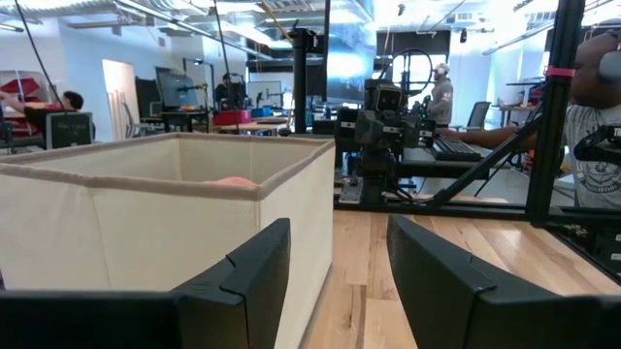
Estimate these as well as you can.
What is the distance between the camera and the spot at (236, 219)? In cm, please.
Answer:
22 cm
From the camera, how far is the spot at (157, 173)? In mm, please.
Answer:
487 mm
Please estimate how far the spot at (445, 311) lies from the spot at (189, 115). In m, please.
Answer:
4.76 m
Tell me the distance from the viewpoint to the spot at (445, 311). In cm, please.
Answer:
7 cm
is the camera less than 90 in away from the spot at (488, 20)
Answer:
no
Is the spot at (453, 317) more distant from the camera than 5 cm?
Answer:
yes
